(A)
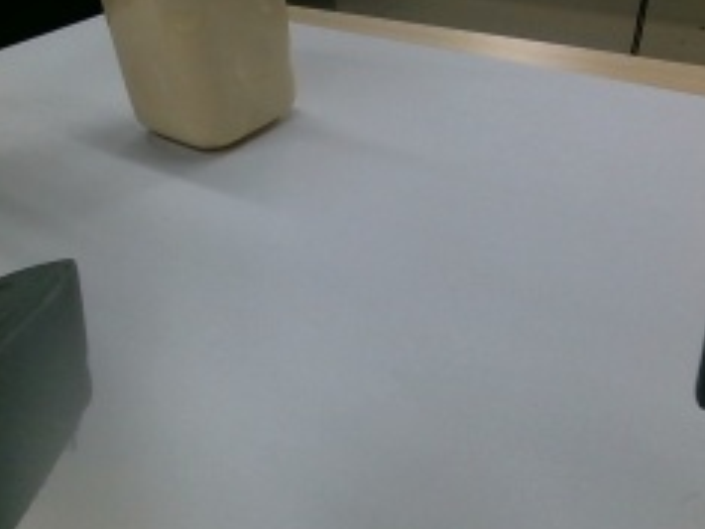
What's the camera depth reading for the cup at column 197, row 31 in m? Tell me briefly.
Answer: It's 0.326 m away.
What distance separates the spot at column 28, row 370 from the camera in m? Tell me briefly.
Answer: Somewhere near 0.073 m.
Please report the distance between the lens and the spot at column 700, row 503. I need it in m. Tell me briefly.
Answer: Somewhere near 0.182 m.
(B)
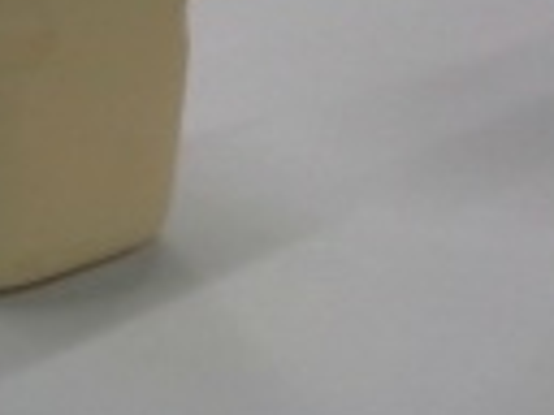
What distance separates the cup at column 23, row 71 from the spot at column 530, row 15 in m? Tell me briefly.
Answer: Straight line: 0.434 m.
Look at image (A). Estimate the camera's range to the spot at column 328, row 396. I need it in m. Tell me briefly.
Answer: 0.222 m from the camera.
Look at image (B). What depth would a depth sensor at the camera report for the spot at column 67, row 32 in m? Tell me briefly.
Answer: Approximately 0.244 m.
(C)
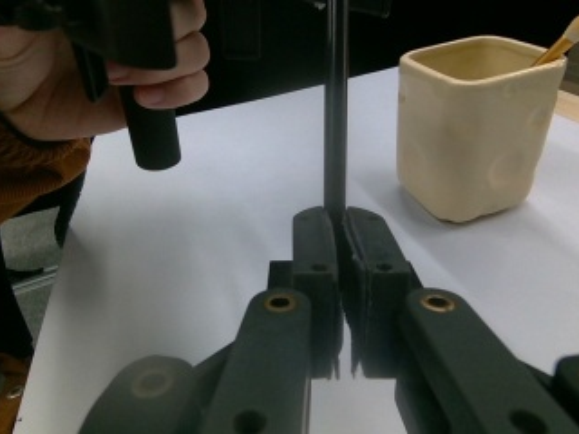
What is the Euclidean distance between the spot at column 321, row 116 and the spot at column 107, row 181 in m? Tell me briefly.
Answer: The distance is about 0.255 m.
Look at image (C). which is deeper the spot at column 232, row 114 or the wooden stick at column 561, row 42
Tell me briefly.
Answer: The more distant is the spot at column 232, row 114.
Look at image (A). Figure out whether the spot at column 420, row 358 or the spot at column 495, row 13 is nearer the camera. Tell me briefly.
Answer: I'd say the spot at column 420, row 358.
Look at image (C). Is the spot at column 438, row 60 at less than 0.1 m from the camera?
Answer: No.
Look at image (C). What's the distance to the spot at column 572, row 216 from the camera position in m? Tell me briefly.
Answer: It's about 0.278 m away.
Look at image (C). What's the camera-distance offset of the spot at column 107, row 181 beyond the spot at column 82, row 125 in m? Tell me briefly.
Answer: By about 0.198 m.
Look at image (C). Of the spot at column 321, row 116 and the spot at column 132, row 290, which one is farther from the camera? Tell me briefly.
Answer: The spot at column 321, row 116 is deeper.
